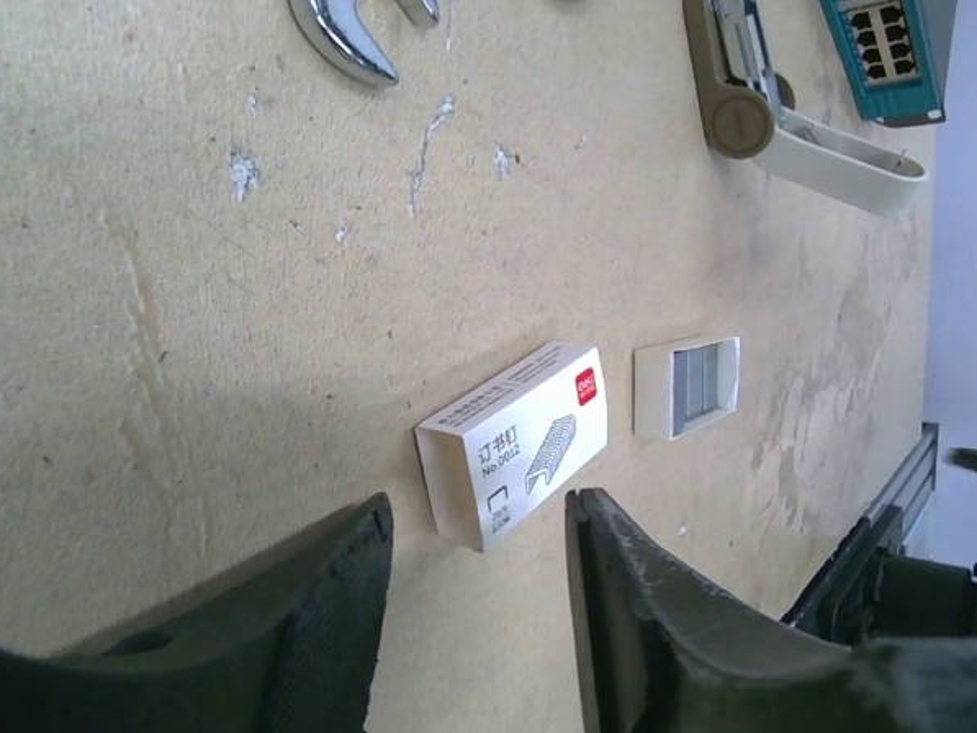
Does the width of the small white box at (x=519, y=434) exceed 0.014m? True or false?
True

